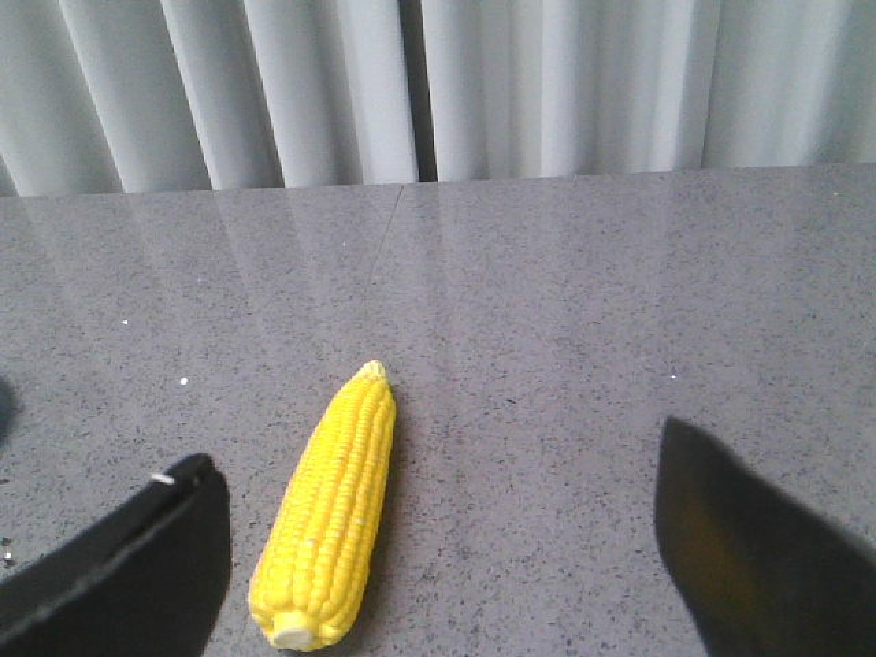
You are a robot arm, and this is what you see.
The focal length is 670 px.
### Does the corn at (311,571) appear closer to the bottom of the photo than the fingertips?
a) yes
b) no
a

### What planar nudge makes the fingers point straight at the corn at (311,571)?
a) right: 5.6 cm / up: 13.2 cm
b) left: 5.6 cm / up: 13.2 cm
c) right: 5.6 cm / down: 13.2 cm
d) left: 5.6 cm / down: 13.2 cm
d

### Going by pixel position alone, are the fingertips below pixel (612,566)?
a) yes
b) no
b

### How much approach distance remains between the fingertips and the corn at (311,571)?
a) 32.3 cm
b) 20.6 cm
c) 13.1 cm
c

